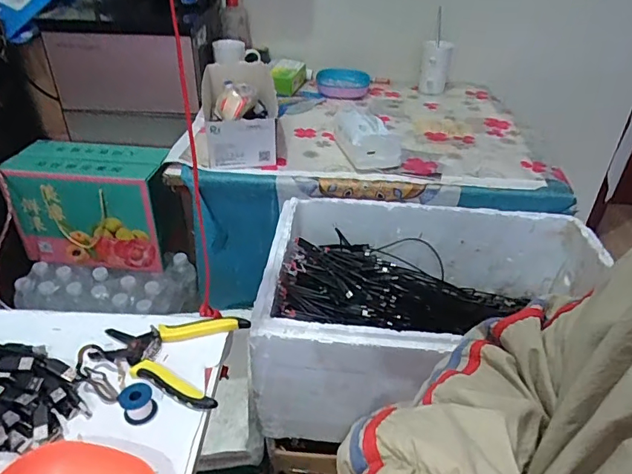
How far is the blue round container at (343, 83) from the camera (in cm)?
124.0
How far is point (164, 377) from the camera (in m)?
0.509
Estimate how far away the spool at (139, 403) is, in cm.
45.8
